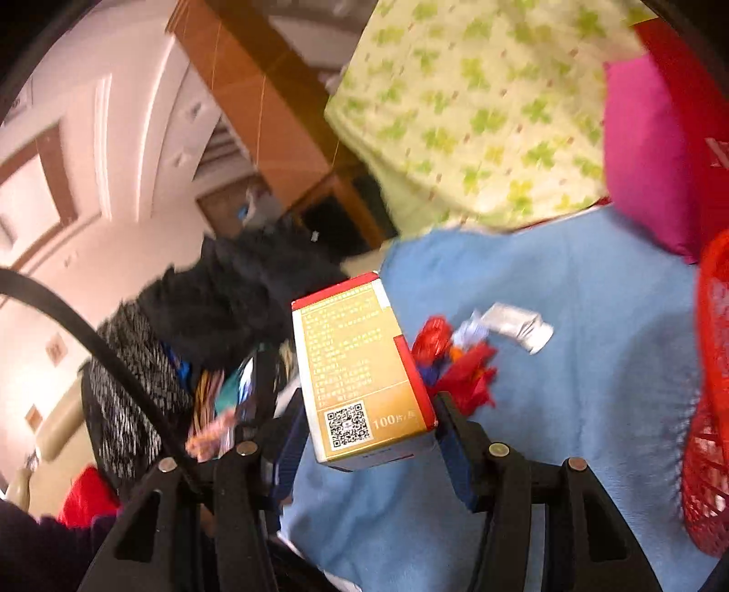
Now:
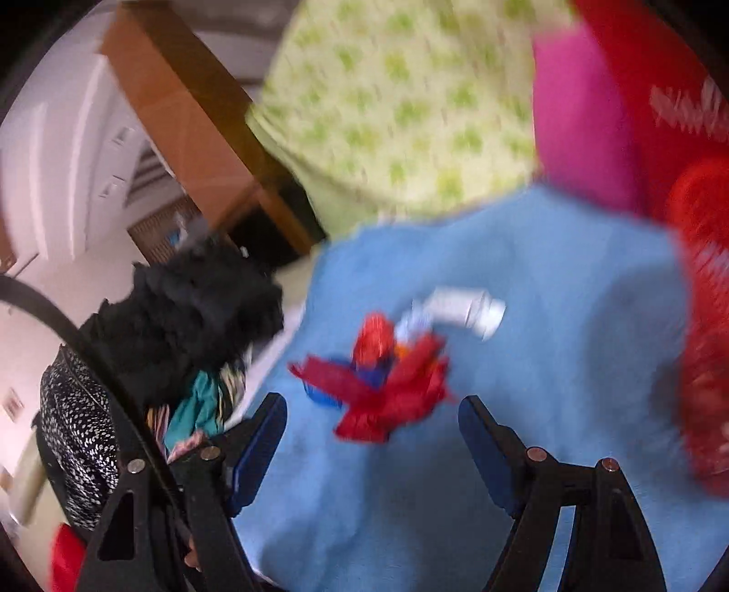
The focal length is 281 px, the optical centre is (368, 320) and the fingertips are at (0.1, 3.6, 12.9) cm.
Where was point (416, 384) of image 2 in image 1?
[464, 386]
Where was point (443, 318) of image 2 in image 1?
[497, 331]
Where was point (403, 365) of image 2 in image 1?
[455, 368]
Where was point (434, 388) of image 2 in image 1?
[479, 392]
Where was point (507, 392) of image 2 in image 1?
[540, 408]
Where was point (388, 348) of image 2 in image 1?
[444, 350]
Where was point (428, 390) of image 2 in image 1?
[474, 394]
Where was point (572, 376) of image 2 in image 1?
[599, 403]
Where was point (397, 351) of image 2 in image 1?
[451, 354]
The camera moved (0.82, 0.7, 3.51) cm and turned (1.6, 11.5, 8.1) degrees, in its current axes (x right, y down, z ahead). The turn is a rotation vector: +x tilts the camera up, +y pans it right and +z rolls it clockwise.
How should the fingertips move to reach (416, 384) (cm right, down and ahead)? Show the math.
Same point in image 1: (464, 386)
Lens distortion: small
Corrected for the turn = (464, 386) rotated by (-1.6, -11.5, -8.1) degrees = (413, 381)
Disparity in x = 413 - 416 = -3 px, too small to triangulate
Depth by eye ≈ 27.0 cm
Right of the camera ≈ 4.8 cm
Down from the camera ≈ 6.3 cm
From the fingertips = (right, down, depth) - fingertips = (4.8, 6.3, 27.0) - (0.1, 3.6, 12.9) = (4.7, 2.7, 14.1) cm
Between the fingers? no
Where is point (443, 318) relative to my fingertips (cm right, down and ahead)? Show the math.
Same point in image 1: (497, 331)
Lens distortion: small
Corrected for the turn = (497, 331) rotated by (-1.6, -11.5, -8.1) degrees = (435, 325)
Disparity in x = 435 - 443 = -8 px, too small to triangulate
Depth by eye ≈ 34.4 cm
Right of the camera = (x - centre x) * depth / focal length = (443 - 368) * 34.4 / 281 = 9.2 cm
Down from the camera = (y - centre y) * depth / focal length = (318 - 320) * 34.4 / 281 = -0.2 cm
From the fingertips = (right, down, depth) - fingertips = (9.2, -0.2, 34.4) - (0.1, 3.6, 12.9) = (9.1, -3.8, 21.5) cm
Between the fingers? no
